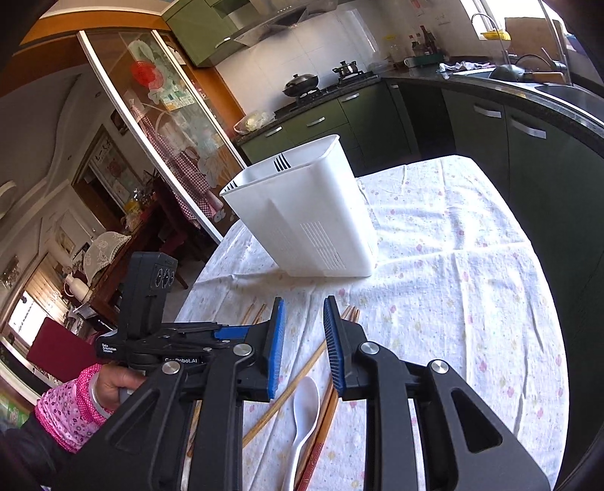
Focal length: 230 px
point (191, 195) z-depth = 126 cm.
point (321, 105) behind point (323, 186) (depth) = 129 cm.
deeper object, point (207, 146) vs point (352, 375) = Point (207, 146).
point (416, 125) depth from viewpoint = 118 cm.
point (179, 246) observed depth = 179 cm.
